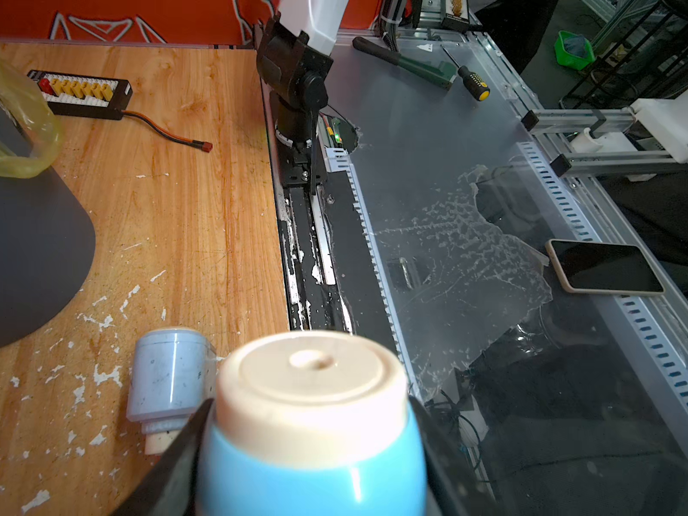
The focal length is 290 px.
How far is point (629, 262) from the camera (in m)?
0.431
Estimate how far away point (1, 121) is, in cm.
20.9
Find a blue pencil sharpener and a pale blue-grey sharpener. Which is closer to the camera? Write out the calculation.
Blue pencil sharpener: at (313, 428), depth ≈ 5.6 cm
Pale blue-grey sharpener: at (167, 379), depth ≈ 21.7 cm
Depths: 5.6 < 21.7
Closer to the camera: blue pencil sharpener
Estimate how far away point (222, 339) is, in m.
0.318
